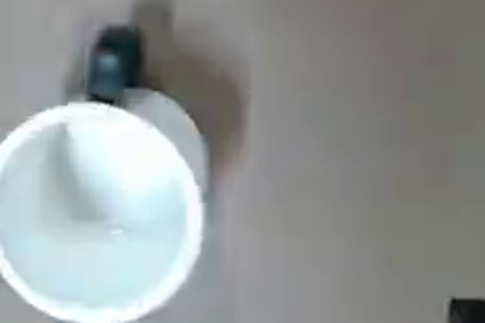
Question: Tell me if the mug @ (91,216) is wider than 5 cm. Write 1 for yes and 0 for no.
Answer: 1

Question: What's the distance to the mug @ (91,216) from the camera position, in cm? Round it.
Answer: 43

